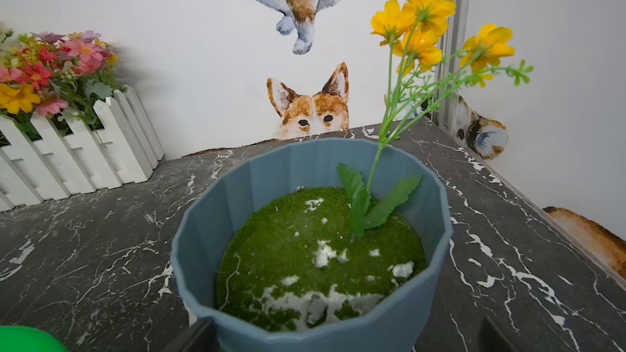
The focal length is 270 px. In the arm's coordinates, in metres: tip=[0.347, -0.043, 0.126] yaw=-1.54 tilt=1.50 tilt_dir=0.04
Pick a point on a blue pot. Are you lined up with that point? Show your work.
Blue pot: at (320, 349)
Where the gripper would land if it went straight down: (352, 343)
Gap right in the picture: about -0.012 m
Gap up in the picture: about 0.001 m
Picture right, in the arm's axes = (cos(yaw), sin(yaw)) = (cos(-1.54), sin(-1.54)) = (0.031, -1.000)
Picture up, in the arm's axes = (-sin(yaw), cos(yaw)) = (1.000, 0.031)
Move = gap right * picture right + gap up * picture up = -0.012 * (0.031, -1.000) + 0.001 * (1.000, 0.031) = (0.001, 0.012) m
New position = tip + move = (0.347, -0.043) + (0.001, 0.012) = (0.348, -0.031) m
Length of the move = sqrt(0.001^2 + 0.012^2) = 0.012 m
Lined up (within 0.02 m)? 0.012 < 0.02, so yes
